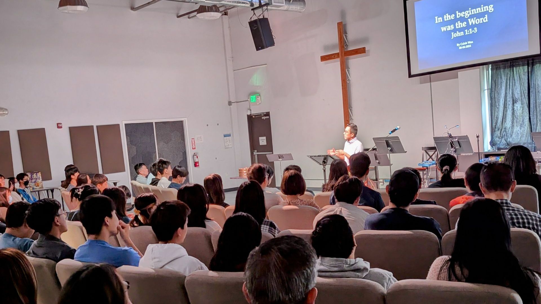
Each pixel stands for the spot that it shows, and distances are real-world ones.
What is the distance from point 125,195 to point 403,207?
246cm

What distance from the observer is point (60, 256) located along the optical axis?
2.71 m

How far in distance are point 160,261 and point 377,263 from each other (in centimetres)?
121

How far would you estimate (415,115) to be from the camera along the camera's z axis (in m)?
8.91

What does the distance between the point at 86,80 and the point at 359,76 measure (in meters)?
6.04

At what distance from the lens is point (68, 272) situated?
226 cm

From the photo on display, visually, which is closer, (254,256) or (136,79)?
(254,256)

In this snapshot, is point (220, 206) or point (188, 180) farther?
point (188, 180)

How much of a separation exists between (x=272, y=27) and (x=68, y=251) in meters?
9.47

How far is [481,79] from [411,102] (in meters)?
1.39

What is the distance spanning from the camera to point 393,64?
30.0 ft

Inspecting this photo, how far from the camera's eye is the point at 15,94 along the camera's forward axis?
9.00 m

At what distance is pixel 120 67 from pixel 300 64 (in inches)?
167

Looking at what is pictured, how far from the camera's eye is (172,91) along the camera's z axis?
11.2 metres

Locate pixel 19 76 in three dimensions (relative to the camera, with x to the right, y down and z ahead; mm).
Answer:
(-5103, -1546, 9070)

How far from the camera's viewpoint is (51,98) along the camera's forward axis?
9445mm

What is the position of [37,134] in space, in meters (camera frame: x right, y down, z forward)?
(-4.82, -0.36, 9.20)

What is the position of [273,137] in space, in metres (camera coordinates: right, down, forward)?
(0.07, -0.37, 11.65)

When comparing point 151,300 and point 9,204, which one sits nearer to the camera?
point 151,300

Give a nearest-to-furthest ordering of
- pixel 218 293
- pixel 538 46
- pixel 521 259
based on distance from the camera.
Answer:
pixel 218 293 → pixel 521 259 → pixel 538 46

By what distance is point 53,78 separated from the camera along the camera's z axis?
9.50m

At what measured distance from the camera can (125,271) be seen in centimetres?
211

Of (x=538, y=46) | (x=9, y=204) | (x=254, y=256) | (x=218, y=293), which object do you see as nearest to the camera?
(x=254, y=256)
